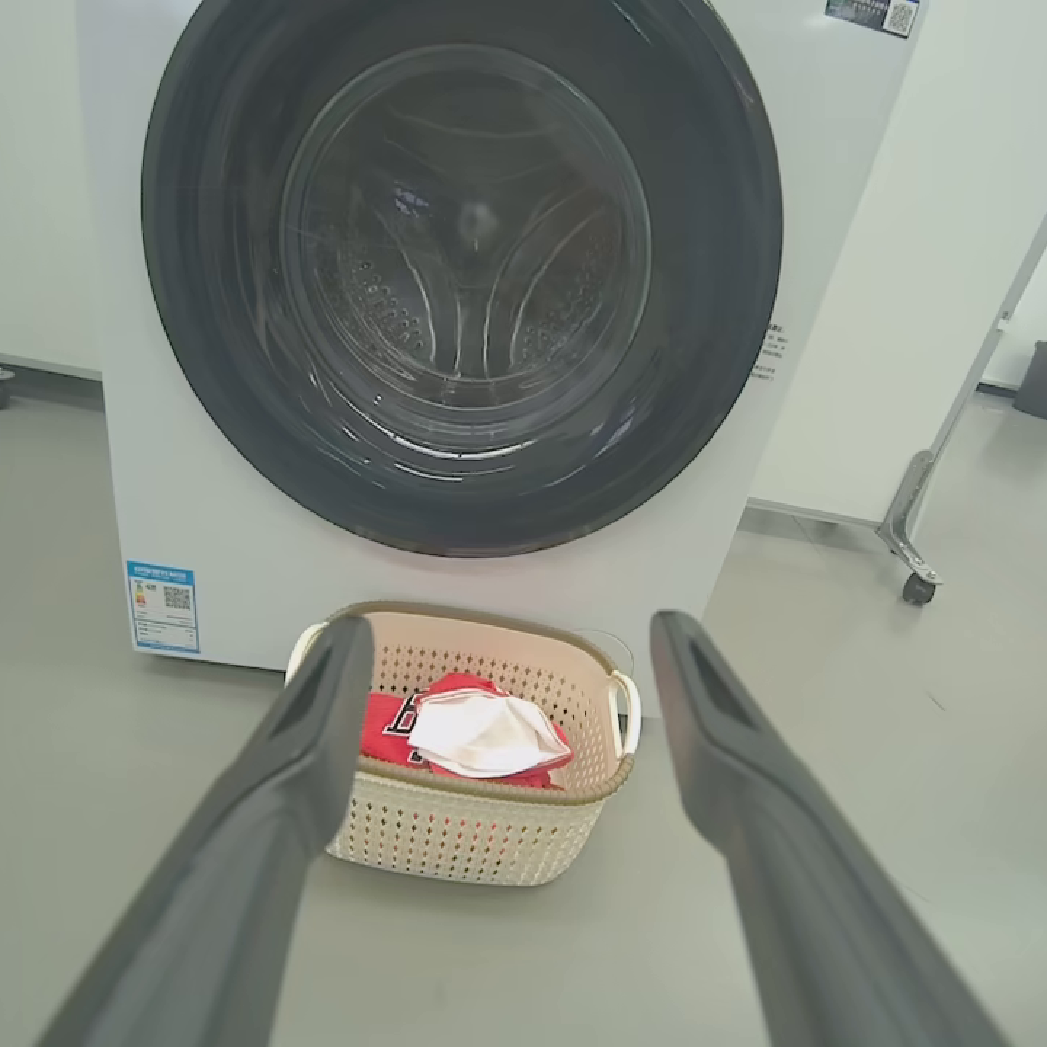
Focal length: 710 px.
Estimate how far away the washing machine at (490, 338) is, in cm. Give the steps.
Actual size ≈ 56.5 cm
Edge pixels: (99, 338), (804, 338)
Apparent size = 804 - 99 = 705 px
Depth = focal length * actual size / apparent size = 710 * 56.5 / 705 = 56.9 cm
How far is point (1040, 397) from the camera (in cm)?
268.1
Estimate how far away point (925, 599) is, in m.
1.220
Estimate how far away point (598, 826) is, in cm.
67.4
